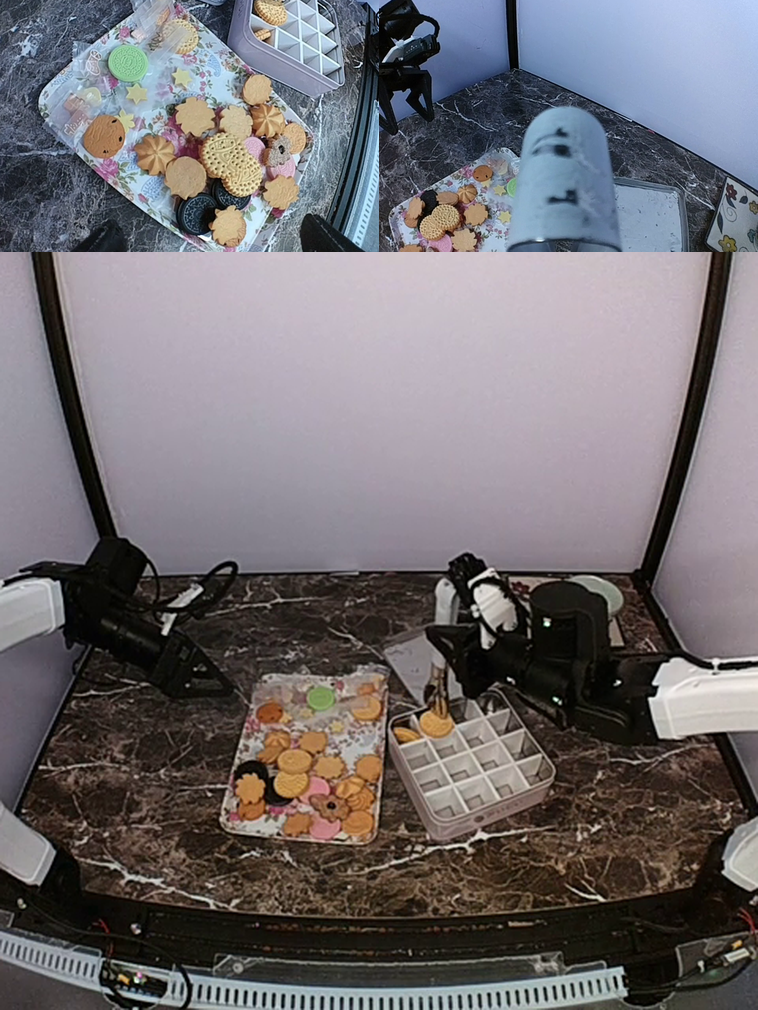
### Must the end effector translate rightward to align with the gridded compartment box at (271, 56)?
Yes

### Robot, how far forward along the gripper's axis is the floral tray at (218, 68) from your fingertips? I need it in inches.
9.3 inches

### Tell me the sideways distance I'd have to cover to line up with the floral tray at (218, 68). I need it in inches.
Right 0.3 inches

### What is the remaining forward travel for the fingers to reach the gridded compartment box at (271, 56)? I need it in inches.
9.2 inches

